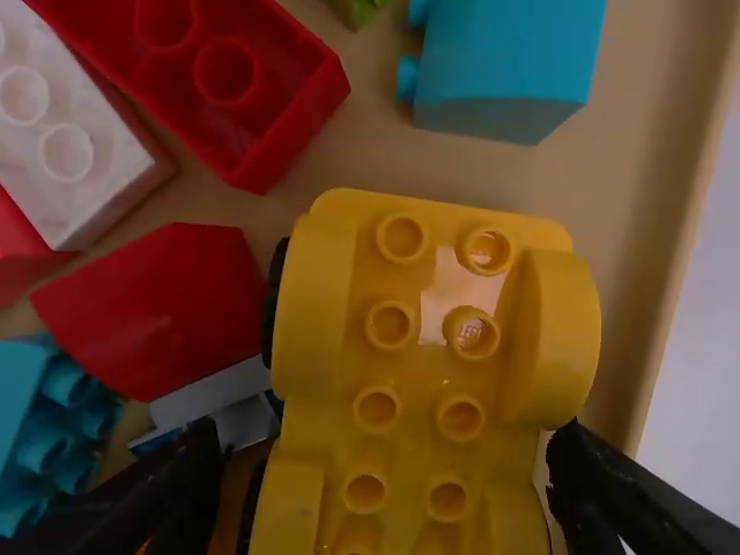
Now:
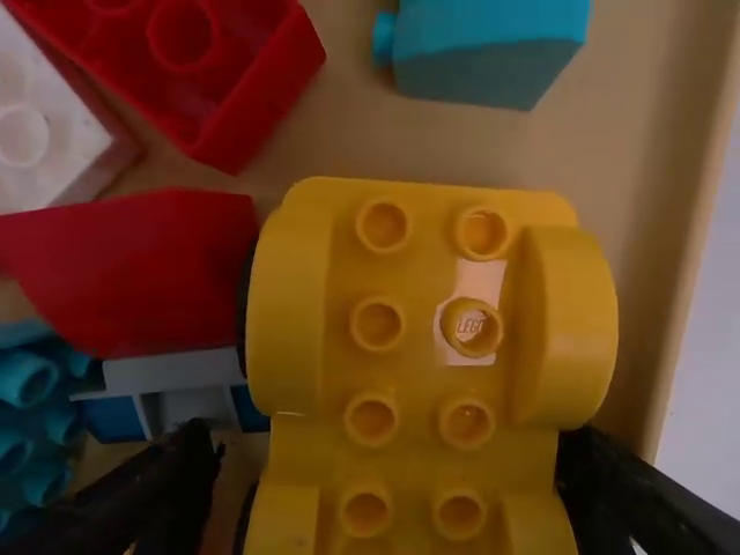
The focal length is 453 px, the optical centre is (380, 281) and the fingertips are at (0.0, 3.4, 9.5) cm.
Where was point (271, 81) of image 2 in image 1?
[303, 116]
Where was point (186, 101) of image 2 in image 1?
[221, 127]
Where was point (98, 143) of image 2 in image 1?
[139, 164]
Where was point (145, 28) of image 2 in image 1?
[191, 65]
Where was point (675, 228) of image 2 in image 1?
[659, 259]
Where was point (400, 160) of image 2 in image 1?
[415, 183]
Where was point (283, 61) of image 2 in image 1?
[315, 99]
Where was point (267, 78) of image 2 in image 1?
[300, 114]
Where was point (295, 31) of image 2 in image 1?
[328, 76]
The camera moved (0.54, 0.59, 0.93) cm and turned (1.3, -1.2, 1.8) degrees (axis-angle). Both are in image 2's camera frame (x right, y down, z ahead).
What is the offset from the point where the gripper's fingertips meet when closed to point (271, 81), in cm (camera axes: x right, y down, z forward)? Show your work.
Same point in image 1: (303, 116)
Lens distortion: small
Corrected for the turn = (303, 116) rotated by (-1.3, 1.2, -1.8) degrees = (308, 130)
Shift in y = 130 - 81 = 49 px
Pixels from centre = 130 - 281 = -151 px
Depth = (focal length * move down - pixels from centre * move ahead) / shift = (453 * 0.59 - (-151) * 0.93) / 49 = (267.27 - (-140.43)) / 49 = 407.7 / 49 = 8.3 cm
Right of the camera = (x - centre x) * depth / focal length = (271 - 380) * 8.3 / 453 = -2.0 cm
Down from the camera = (y - centre y) * depth / focal length = (81 - 281) * 8.3 / 453 = -3.7 cm
From the fingertips = (right, down, depth) - fingertips = (-2.0, -3.7, 8.3) - (0.0, 3.4, 9.5) = (-2.0, -7.1, -1.2) cm
Between the fingers? no
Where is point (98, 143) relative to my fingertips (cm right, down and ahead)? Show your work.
Same point in image 1: (139, 164)
Lens distortion: small
Corrected for the turn = (139, 164) rotated by (-1.3, 1.2, -1.8) degrees = (149, 183)
Shift in x = 149 - 98 = 51 px
Pixels from centre = 149 - 380 = -231 px
Depth = (focal length * move right - pixels from centre * move ahead) / shift = (453 * 0.54 - (-231) * 0.93) / 51 = (244.62 - (-214.83)) / 51 = 459.45 / 51 = 9.0 cm
Right of the camera = (x - centre x) * depth / focal length = (98 - 380) * 9.0 / 453 = -5.6 cm
Down from the camera = (y - centre y) * depth / focal length = (143 - 281) * 9.0 / 453 = -2.7 cm
From the fingertips = (right, down, depth) - fingertips = (-5.6, -2.7, 9.0) - (0.0, 3.4, 9.5) = (-5.6, -6.1, -0.5) cm
Between the fingers? no
